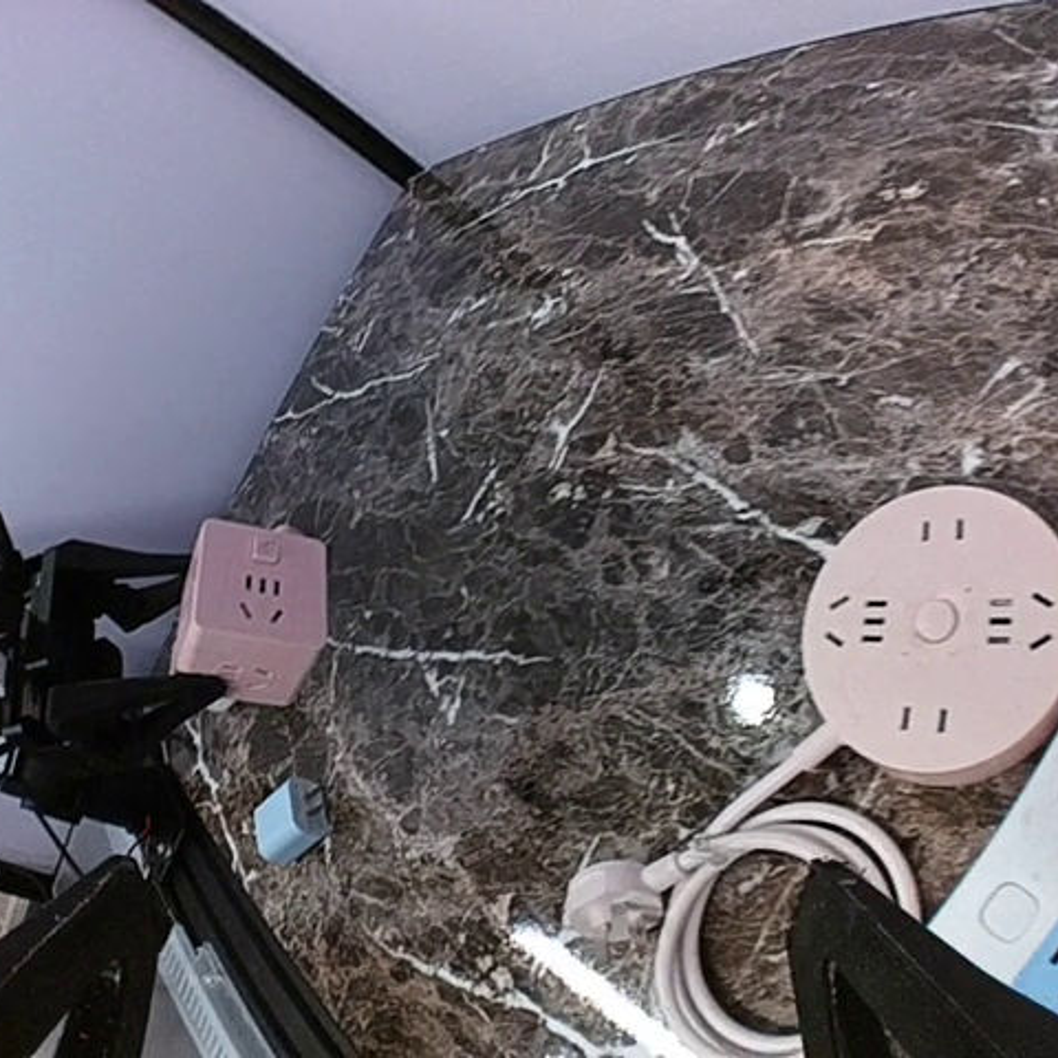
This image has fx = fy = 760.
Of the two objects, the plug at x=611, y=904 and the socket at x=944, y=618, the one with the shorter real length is the plug.
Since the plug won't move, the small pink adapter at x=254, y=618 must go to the right in the image to meet it.
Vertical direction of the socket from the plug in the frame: up
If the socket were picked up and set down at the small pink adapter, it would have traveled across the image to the left.
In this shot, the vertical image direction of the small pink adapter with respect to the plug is up.
